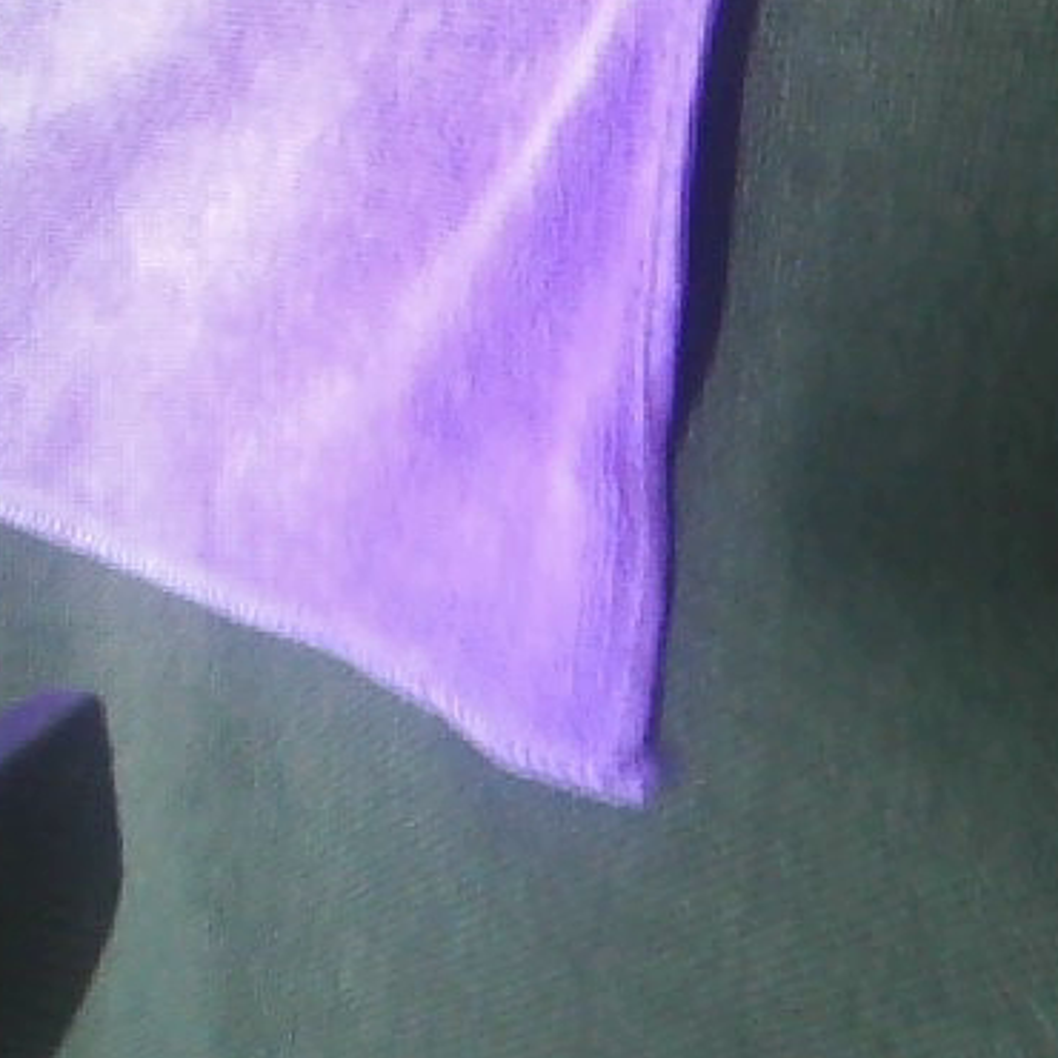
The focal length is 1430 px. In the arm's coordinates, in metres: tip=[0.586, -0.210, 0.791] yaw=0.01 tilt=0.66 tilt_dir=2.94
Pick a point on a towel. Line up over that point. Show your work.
Towel: at (247, 210)
Spot straight below the gripper: (926, 601)
Error right in the image ≈ -0.120 m
Error up in the image ≈ 0.036 m
Image right, in the arm's axes = (cos(yaw), sin(yaw)) = (cos(0.01), sin(0.01)) = (1.000, 0.010)
Image up, in the arm's axes = (-sin(yaw), cos(yaw)) = (-0.010, 1.000)
Move = error right × image right + error up × image up = -0.120 × (1.000, 0.010) + 0.036 × (-0.010, 1.000) = (-0.120, 0.035) m
Target = tip + move = (0.586, -0.210) + (-0.120, 0.035) = (0.466, -0.175) m
Distance to move = √((-0.120)² + 0.035²) = 0.125 m
Lined up before the move (within 0.02 m)? 0.125 ≥ 0.02, so no
